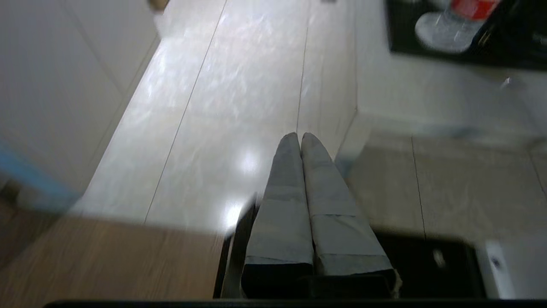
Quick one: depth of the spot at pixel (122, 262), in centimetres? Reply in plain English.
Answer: About 111.9 cm from the camera.
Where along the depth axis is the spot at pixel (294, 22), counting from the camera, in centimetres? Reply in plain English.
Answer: The depth is 193.0 cm.
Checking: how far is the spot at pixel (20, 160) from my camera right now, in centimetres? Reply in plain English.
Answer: I'd estimate 93.4 cm.
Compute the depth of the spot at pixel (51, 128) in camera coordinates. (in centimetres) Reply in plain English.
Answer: Estimated at 103.1 cm.
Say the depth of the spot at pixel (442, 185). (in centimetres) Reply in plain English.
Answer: 129.1 cm or so.
